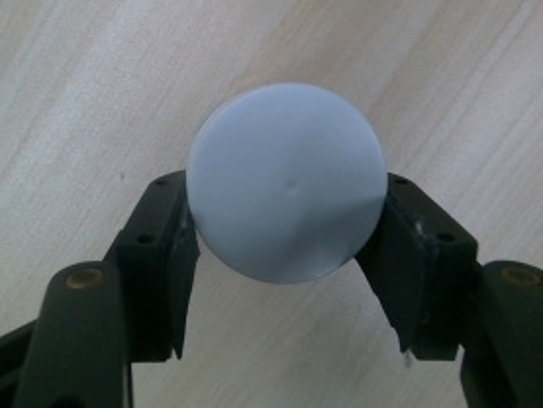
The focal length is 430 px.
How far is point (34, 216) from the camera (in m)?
0.134
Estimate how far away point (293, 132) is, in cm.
8.4
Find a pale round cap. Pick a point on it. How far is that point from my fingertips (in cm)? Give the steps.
Where the fingertips would meet: at (273, 205), depth ≈ 11.4 cm
Pale round cap: at (287, 195), depth ≈ 8.4 cm
Forward = object depth - fingertip depth = 8.4 - 11.4 = -3.0 cm
Right of the fingertips ≈ 0.0 cm
Down from the fingertips ≈ -0.4 cm
Straight-line distance = √(forward² + right² + down²) = √((-3.0)² + 0.0² + (-0.4)²) = 3.0 cm
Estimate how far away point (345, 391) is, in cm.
15.6
